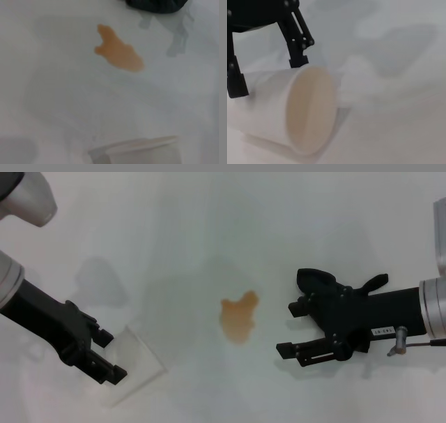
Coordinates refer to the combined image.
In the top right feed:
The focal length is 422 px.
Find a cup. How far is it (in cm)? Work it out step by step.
Pixel: (294, 109)
Opposite edges: (267, 139), (295, 68)
Apparent size = √((295 - 267)² + (139 - 68)²) = 76 px
True size ≈ 6.1 cm
Depth = focal length × true size / apparent size = 422 × 6.1 / 76 = 33.9 cm
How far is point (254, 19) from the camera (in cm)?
33.3
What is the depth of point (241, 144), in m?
0.387
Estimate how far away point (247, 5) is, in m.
0.331
